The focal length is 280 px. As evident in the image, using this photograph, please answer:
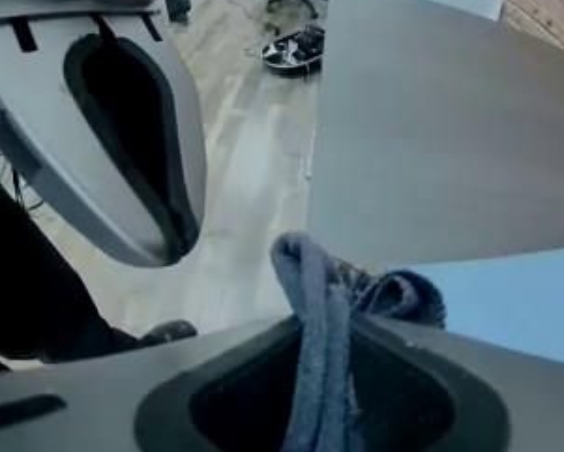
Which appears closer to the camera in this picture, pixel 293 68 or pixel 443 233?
pixel 443 233

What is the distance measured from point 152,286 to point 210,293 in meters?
0.201

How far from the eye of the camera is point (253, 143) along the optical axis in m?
1.251

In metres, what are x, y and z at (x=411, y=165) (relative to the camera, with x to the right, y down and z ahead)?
(0.117, -0.053, 0.236)

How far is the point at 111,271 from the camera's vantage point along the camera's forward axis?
3.138 ft

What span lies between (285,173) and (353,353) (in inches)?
43.71

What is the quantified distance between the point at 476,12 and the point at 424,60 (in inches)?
40.43

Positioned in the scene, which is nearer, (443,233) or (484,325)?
(484,325)

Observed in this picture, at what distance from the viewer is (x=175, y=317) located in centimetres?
89.7

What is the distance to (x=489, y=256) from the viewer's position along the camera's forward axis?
0.193 m

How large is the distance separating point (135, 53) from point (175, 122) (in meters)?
0.036

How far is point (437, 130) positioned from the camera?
0.262m

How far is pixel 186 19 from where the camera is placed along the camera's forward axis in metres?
1.889

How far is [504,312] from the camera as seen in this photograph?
0.163m

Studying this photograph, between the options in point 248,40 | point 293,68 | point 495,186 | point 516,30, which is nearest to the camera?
point 495,186

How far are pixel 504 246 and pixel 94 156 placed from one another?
27.6 centimetres

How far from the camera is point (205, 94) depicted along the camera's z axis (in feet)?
4.645

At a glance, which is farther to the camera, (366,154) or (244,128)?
(244,128)

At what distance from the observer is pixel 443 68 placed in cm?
33.4

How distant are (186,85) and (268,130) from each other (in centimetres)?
122.5

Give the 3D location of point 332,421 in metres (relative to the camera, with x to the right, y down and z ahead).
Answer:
(0.014, 0.064, 0.084)

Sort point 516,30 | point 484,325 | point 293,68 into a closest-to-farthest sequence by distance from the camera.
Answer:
point 484,325
point 516,30
point 293,68

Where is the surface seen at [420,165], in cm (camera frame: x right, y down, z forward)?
(12.7, -5.3, 23.6)
